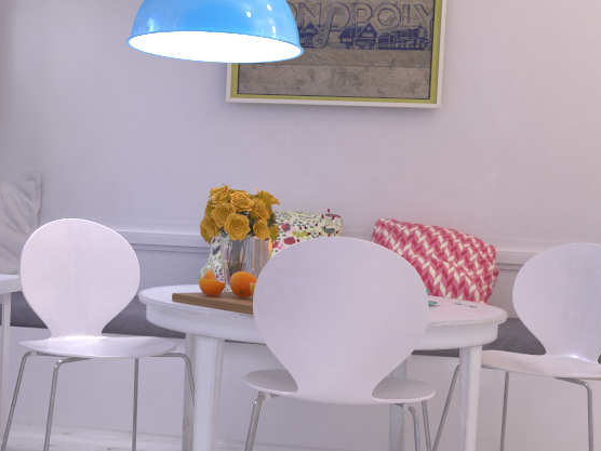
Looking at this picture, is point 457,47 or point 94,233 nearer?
point 94,233

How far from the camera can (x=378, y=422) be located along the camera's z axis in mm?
3664

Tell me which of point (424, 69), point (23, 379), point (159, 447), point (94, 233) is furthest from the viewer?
point (424, 69)

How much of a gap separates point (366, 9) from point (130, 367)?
1901mm

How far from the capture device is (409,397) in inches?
96.3

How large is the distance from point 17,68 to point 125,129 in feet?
2.02

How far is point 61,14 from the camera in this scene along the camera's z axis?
179 inches

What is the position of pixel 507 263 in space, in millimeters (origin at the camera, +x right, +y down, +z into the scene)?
(920, 170, 4322)

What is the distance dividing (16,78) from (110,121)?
516 mm

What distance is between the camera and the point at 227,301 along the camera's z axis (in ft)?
8.33

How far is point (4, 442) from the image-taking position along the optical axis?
3.03 meters

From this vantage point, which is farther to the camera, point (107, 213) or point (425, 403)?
point (107, 213)

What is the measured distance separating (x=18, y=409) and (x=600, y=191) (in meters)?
2.66

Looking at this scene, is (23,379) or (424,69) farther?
(424,69)

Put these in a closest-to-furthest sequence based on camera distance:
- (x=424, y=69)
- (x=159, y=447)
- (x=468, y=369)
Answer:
1. (x=468, y=369)
2. (x=159, y=447)
3. (x=424, y=69)

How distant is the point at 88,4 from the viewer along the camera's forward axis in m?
4.54

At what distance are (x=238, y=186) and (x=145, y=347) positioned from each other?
1525mm

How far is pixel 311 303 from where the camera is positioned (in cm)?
235

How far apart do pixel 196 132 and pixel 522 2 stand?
1.58 meters

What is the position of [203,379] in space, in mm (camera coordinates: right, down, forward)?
(-263, 418, 2588)

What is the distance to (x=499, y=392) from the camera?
3.62m

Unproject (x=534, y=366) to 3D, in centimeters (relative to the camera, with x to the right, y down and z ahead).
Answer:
(78, 47, 322)

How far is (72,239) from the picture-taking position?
3.21m
